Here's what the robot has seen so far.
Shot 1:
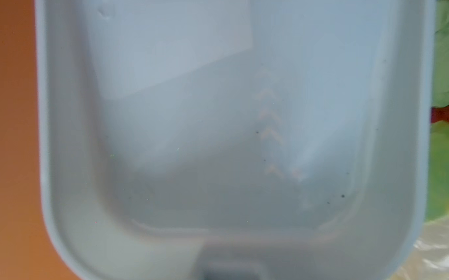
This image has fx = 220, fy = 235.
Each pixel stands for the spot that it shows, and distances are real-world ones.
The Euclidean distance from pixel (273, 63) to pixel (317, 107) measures 0.028 meters.
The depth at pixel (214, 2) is 0.098 meters.
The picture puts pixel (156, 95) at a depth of 0.100 meters.
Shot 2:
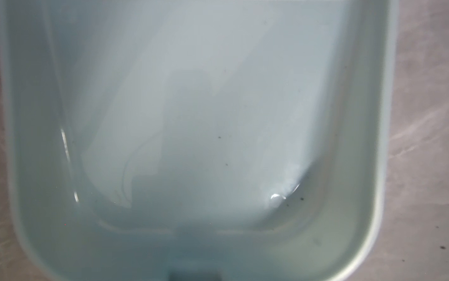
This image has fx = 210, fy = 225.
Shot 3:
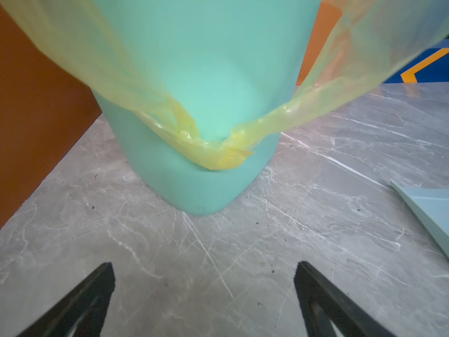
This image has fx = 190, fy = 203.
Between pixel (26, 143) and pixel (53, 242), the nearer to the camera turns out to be pixel (53, 242).
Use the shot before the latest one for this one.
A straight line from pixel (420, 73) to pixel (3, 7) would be 0.164 meters long.
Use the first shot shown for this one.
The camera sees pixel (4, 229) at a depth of 0.268 meters.
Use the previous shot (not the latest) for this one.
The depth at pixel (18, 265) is 0.089 meters.
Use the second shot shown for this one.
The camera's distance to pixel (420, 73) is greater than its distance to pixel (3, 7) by 0.032 meters.
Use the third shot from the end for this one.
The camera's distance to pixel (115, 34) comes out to 0.096 meters.
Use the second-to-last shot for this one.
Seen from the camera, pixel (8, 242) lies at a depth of 0.086 meters.
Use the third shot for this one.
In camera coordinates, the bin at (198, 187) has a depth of 0.169 meters.
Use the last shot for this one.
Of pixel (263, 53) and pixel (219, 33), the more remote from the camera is pixel (263, 53).
